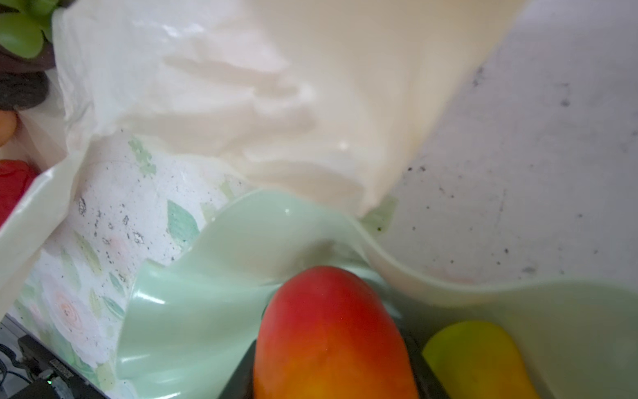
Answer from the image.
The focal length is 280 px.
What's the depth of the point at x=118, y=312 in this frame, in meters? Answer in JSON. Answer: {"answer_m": 0.268}
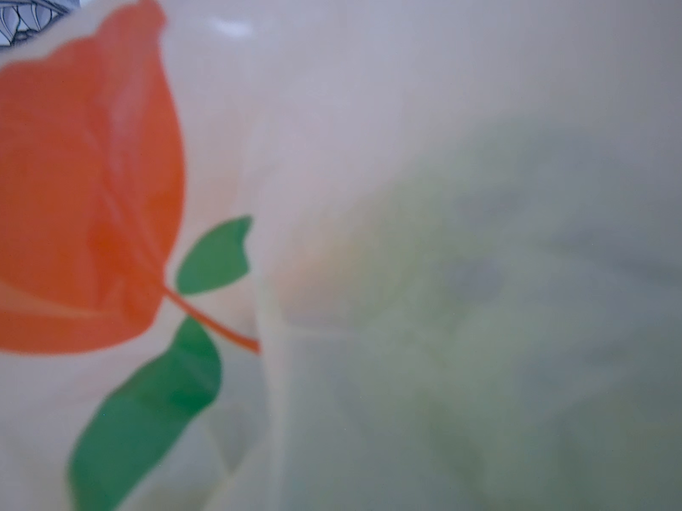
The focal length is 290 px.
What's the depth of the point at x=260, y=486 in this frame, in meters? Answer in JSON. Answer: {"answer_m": 0.071}
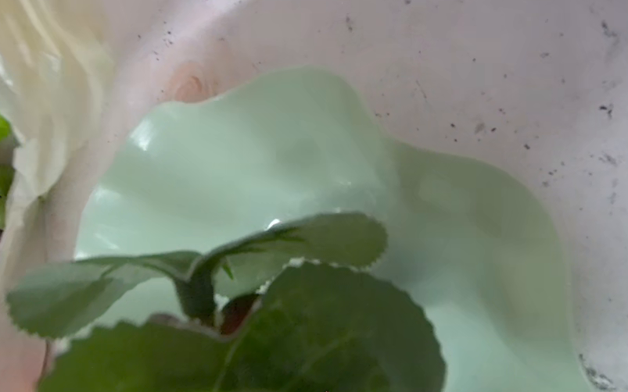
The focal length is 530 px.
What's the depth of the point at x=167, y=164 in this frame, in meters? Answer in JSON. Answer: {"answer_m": 0.209}
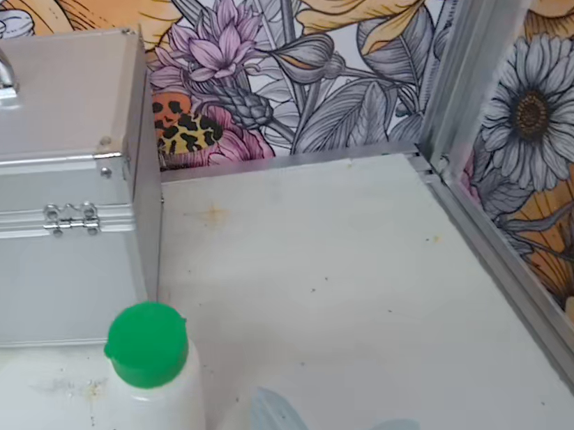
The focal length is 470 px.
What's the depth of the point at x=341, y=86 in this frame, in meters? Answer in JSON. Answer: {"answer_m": 0.518}
